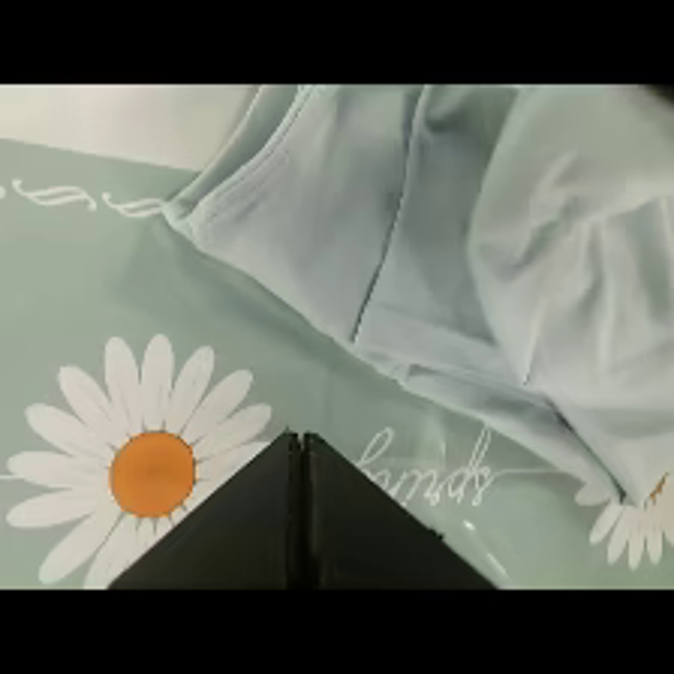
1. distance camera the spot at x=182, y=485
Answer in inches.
12.5 in
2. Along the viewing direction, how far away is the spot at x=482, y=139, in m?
0.384 m
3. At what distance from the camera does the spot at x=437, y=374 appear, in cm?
38.0 cm
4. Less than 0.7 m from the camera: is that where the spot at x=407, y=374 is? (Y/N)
Y
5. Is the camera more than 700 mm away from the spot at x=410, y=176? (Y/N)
N
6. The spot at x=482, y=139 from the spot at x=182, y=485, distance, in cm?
23.6 cm
